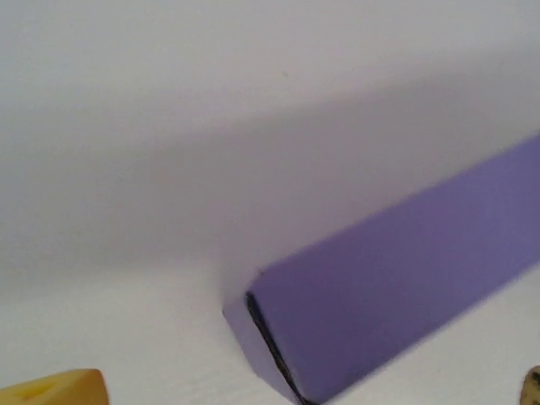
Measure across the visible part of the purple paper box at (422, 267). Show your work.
Physical size ≈ 4.1 cm
Endpoints: (385, 210), (454, 316)
Size in pixels = √((454 - 385)² + (316 - 210)²) = 126 px
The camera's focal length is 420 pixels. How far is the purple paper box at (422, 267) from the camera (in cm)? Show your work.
Depth = focal length × physical size / size in pixels = 420 × 4.1 / 126 = 13.7 cm
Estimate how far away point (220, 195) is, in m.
0.227
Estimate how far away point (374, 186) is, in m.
0.252
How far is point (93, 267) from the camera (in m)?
0.205
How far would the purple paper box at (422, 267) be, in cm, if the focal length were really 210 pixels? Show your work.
Depth = focal length × physical size / size in pixels = 210 × 4.1 / 126 = 6.8 cm
